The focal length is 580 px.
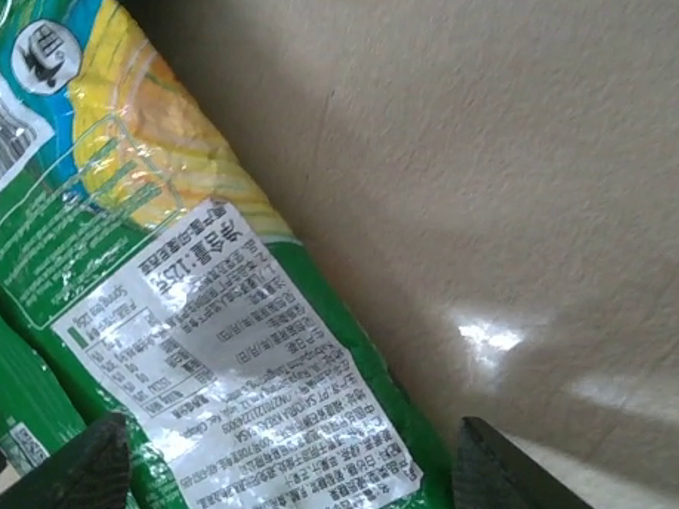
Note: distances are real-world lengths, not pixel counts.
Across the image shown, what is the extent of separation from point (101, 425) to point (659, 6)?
95 millimetres

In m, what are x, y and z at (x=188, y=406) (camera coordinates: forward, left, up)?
(0.107, 0.028, -0.028)

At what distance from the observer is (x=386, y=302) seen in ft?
0.355

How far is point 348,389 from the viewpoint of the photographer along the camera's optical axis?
0.096 m

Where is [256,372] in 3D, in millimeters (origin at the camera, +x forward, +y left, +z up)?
(100, 14, -20)

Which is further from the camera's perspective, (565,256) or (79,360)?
(79,360)

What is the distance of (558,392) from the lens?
9.7 centimetres

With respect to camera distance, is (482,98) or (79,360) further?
(79,360)

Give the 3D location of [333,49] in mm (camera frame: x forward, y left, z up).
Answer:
(97, 1, 34)

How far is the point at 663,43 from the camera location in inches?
2.95

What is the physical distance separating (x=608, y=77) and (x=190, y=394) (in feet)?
0.277

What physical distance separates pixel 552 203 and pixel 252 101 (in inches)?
2.21

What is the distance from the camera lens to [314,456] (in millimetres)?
101

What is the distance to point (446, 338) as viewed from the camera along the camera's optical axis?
0.342 ft

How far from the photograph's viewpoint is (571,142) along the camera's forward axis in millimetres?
84

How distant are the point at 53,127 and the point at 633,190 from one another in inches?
3.50

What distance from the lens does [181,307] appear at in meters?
0.099

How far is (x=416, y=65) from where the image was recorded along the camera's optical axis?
0.091 metres

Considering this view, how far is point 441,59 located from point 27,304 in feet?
0.290

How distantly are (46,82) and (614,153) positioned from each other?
86 mm
